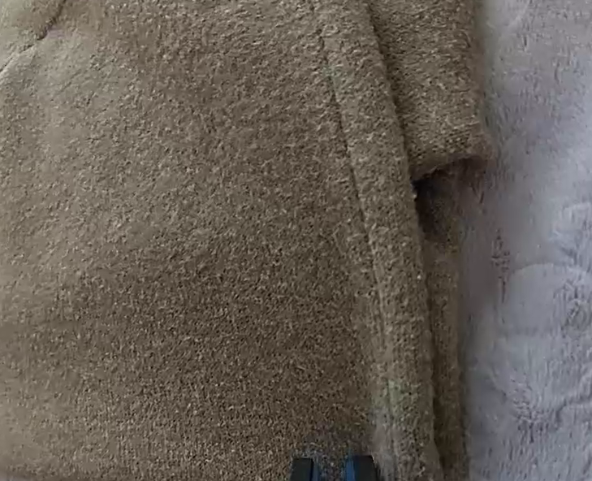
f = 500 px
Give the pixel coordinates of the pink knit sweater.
I don't see any pink knit sweater in this image.
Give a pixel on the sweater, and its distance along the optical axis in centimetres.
(145, 201), 14.4 cm
